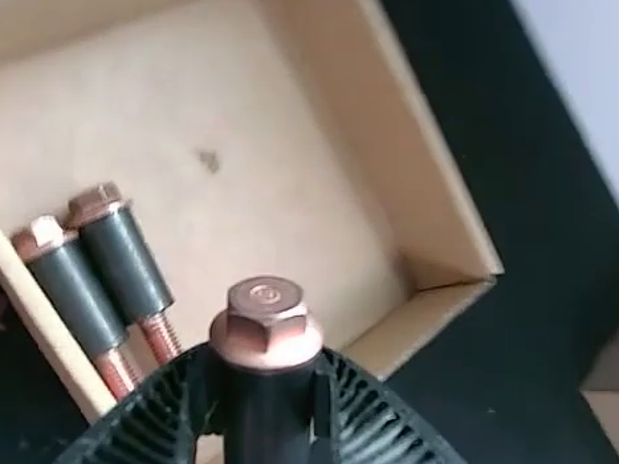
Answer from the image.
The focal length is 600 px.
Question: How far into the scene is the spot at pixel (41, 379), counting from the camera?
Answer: roughly 0.200 m

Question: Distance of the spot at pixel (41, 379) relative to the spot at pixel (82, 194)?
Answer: roughly 0.066 m

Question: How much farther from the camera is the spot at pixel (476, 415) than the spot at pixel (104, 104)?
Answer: roughly 0.073 m

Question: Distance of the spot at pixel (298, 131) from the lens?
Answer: roughly 0.285 m

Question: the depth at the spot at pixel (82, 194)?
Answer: roughly 0.216 m

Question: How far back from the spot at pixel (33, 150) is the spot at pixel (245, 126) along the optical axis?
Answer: roughly 0.052 m

